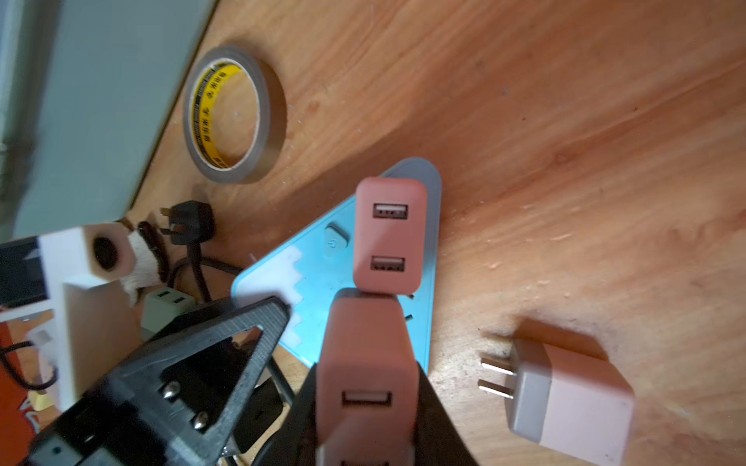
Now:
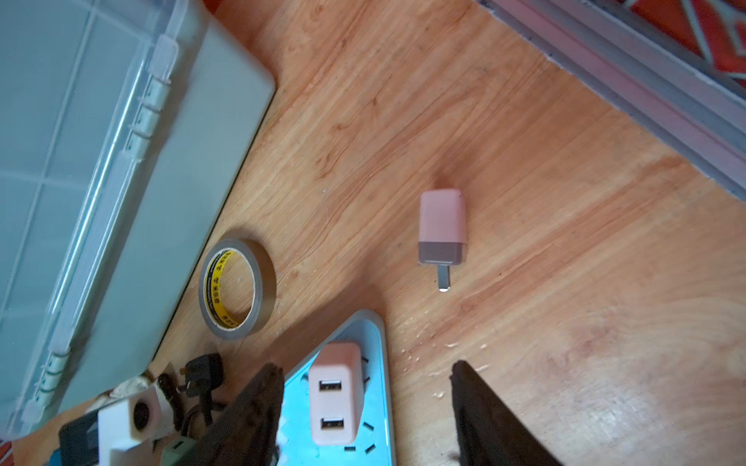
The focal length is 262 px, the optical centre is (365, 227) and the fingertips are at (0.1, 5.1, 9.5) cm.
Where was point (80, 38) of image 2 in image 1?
out of view
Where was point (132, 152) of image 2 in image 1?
out of view
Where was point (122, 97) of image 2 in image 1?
out of view
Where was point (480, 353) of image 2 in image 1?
[565, 218]
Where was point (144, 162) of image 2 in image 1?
out of view
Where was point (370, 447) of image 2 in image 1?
[408, 316]
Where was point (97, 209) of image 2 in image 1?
out of view
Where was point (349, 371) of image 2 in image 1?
[421, 196]
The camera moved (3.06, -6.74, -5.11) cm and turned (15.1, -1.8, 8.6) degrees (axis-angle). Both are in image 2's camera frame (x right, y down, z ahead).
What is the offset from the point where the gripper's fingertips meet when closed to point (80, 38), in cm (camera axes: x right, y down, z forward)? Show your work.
Same point in image 1: out of view, so can't triangulate
Depth by eye ≈ 15.8 cm
Right of the camera ≈ -17.3 cm
Down from the camera ≈ -10.7 cm
From the fingertips = (right, down, depth) - fingertips = (-17.3, -10.7, 15.8) - (0.1, 5.1, 9.5) = (-17.4, -15.8, 6.3) cm
Is that point where the fingertips would close? no
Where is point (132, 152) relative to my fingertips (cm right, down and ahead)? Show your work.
Same point in image 1: out of view, so can't triangulate
Depth by eye ≈ 19.2 cm
Right of the camera ≈ -17.1 cm
Down from the camera ≈ -5.2 cm
From the fingertips = (right, down, depth) - fingertips = (-17.1, -5.2, 19.2) - (0.1, 5.1, 9.5) = (-17.2, -10.3, 9.7) cm
Is that point where the fingertips would close? no
